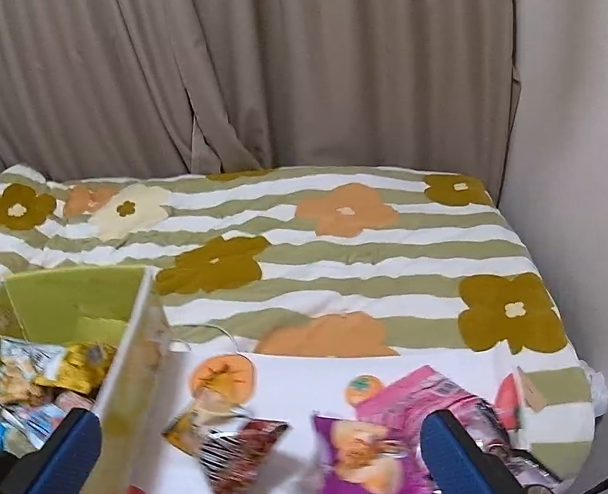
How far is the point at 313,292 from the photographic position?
81.1cm

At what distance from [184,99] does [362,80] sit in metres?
0.630

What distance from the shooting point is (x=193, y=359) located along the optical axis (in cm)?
44.9

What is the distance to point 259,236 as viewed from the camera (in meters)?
0.991

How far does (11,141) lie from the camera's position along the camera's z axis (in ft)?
4.162

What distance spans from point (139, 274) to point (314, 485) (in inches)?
12.19

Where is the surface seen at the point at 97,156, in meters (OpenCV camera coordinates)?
(-0.852, -0.414, 1.399)

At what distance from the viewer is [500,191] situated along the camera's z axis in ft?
4.399

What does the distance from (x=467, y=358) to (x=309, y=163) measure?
108.2 centimetres

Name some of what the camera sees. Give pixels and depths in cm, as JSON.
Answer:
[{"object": "purple bag", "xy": [371, 477], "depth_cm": 21.3}]

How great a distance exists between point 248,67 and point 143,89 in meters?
0.386

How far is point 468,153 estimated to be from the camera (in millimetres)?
1321

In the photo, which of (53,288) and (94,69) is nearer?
(53,288)

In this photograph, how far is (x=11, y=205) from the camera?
106.1 cm

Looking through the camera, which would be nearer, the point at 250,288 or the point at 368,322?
the point at 368,322

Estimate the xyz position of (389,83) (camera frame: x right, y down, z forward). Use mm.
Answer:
(318, -597, 1263)

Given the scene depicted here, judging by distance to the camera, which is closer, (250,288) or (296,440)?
(296,440)

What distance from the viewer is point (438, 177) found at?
4.080 feet
